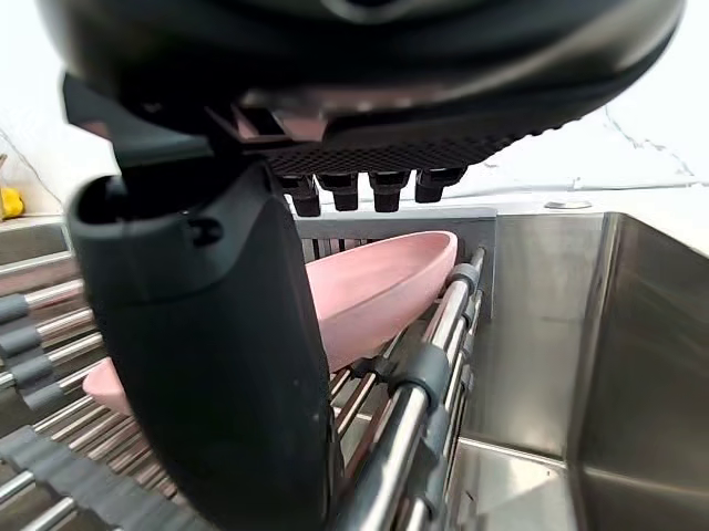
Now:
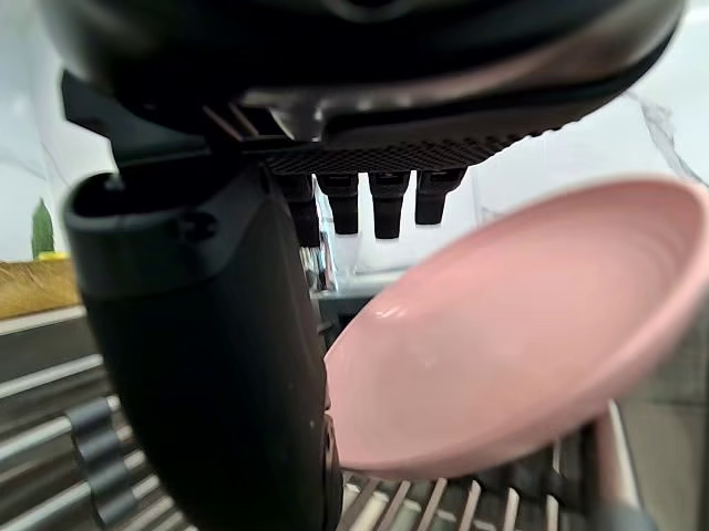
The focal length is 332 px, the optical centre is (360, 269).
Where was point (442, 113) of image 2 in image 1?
on the gripper
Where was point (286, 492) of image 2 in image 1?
on the gripper
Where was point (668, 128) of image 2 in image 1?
hidden
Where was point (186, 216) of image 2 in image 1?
on the gripper
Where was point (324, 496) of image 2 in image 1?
on the gripper
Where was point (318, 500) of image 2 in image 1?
on the gripper
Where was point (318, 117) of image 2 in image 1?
on the gripper
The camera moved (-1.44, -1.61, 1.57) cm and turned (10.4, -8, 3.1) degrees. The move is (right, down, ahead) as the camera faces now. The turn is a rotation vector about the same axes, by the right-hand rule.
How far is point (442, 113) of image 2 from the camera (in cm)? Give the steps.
Match in image 1: it moves with the camera, so can't triangulate
Depth ≈ 5.2 cm
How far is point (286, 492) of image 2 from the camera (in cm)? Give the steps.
Match in image 1: it moves with the camera, so can't triangulate
Depth ≈ 6.5 cm
